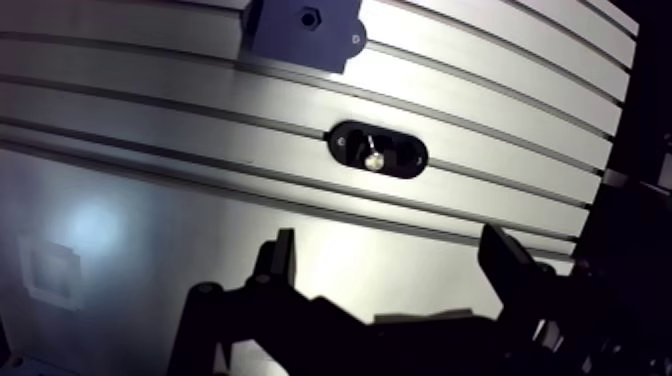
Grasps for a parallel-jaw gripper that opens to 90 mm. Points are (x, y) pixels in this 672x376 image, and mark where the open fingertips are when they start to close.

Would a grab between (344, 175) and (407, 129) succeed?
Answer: Yes

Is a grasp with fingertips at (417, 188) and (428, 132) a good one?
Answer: No

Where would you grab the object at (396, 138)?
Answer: [[379, 181], [393, 122]]

